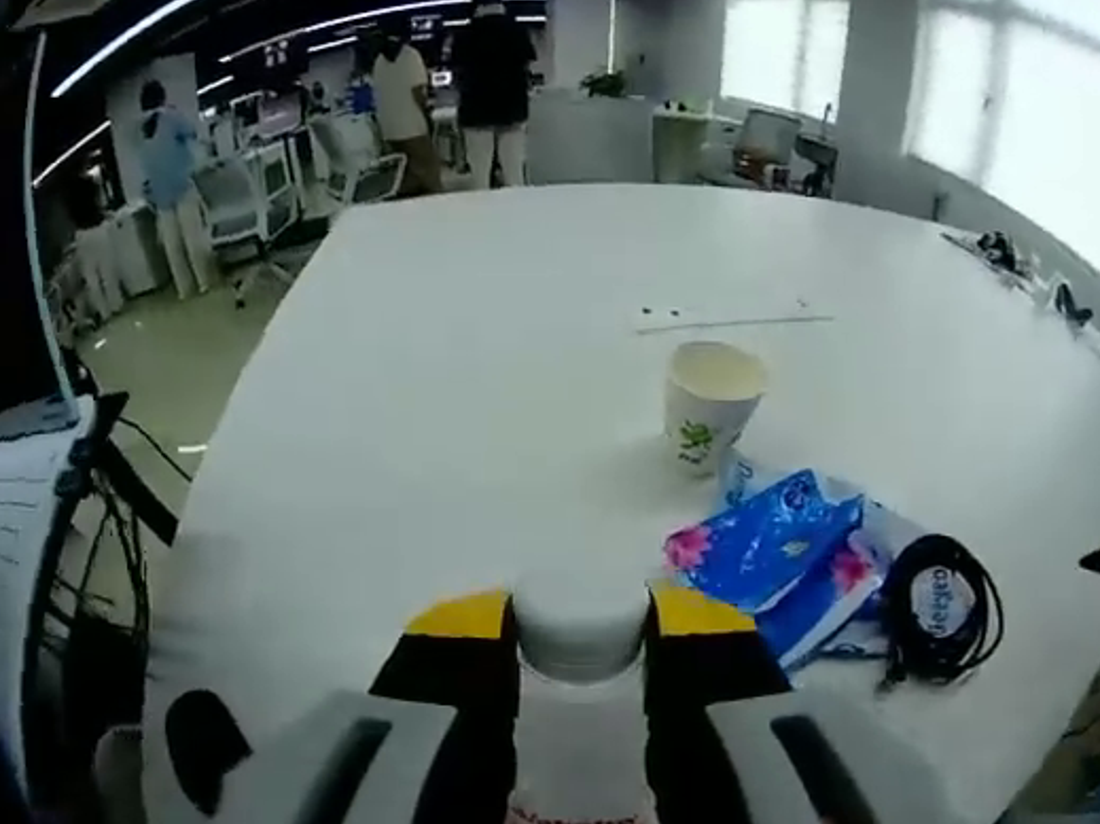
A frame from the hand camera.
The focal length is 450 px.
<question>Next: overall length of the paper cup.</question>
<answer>0.093 meters</answer>
